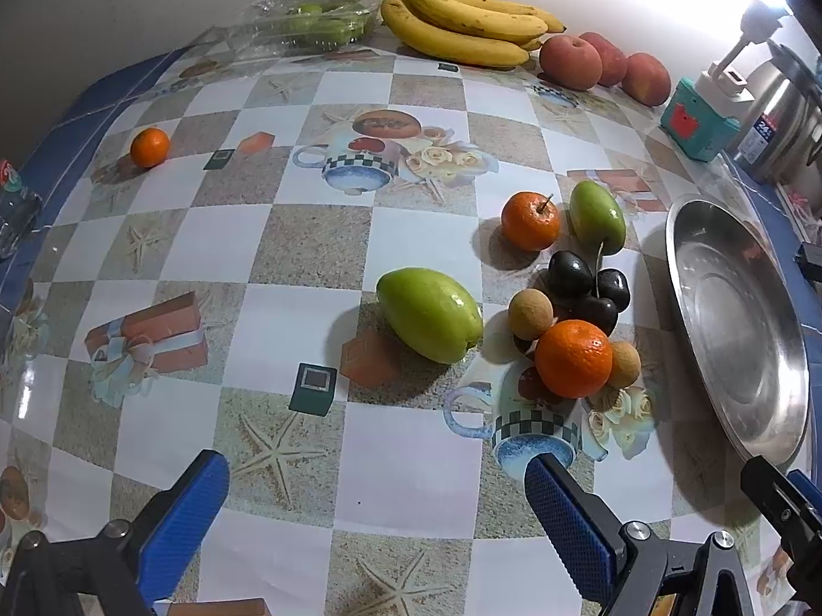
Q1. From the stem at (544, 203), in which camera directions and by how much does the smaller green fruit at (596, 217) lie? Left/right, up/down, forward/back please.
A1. Right: 37 mm, then down: 3 mm, then forward: 0 mm.

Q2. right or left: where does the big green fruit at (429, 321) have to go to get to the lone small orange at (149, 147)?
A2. Left.

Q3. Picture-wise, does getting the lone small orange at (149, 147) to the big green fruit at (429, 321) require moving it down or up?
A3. Down.

